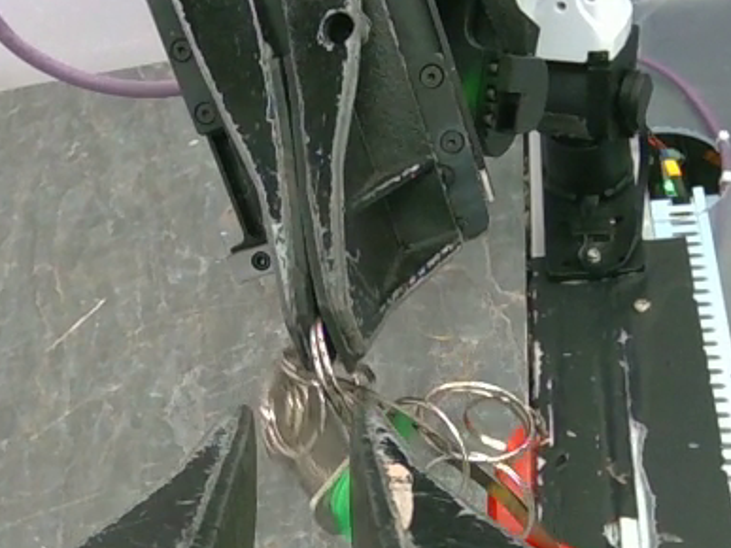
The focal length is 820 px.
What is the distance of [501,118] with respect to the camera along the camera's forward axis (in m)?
0.34

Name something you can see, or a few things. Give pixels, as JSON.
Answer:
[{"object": "keyring", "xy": [305, 401]}, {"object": "red strap", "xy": [531, 516]}]

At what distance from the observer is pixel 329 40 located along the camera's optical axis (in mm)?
193

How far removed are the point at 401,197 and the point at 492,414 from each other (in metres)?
0.37

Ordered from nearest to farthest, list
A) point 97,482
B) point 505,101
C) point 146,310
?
point 505,101, point 97,482, point 146,310

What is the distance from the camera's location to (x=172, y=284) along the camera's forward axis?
714 mm

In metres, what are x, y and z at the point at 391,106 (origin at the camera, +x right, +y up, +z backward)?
(0.006, 0.043, -0.213)

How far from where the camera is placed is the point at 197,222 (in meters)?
0.76

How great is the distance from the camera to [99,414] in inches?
25.25

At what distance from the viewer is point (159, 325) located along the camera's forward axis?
68.7cm

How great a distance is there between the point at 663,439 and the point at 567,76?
0.790ft

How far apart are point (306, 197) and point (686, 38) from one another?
692 millimetres

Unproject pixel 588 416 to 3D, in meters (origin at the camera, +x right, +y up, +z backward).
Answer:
(0.146, -0.095, -0.547)

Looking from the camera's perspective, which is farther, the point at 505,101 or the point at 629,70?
the point at 629,70

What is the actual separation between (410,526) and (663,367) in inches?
19.90

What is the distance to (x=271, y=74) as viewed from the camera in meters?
0.19

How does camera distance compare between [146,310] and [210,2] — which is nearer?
[210,2]

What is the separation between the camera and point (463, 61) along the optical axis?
0.33 metres
